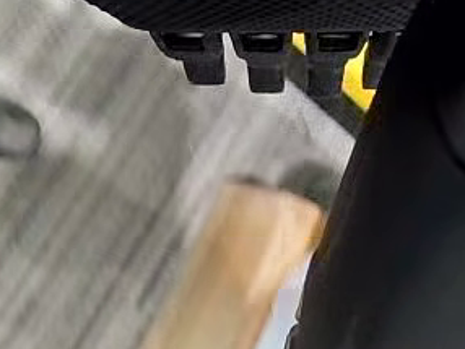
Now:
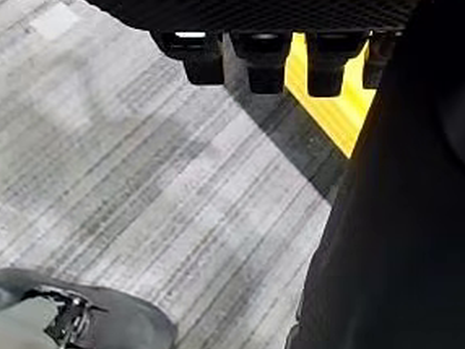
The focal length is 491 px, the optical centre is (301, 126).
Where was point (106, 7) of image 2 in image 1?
on the gripper
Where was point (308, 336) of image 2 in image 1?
on the gripper
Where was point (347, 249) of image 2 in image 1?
on the gripper
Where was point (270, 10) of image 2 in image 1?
on the gripper
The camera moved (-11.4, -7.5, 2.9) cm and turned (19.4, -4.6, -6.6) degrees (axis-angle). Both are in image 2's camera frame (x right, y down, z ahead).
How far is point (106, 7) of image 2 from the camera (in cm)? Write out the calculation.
Same point in image 1: it moves with the camera, so can't triangulate
Estimated depth ≈ 7.6 cm
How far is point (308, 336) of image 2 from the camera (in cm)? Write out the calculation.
Same point in image 1: it moves with the camera, so can't triangulate
Estimated depth ≈ 6.7 cm
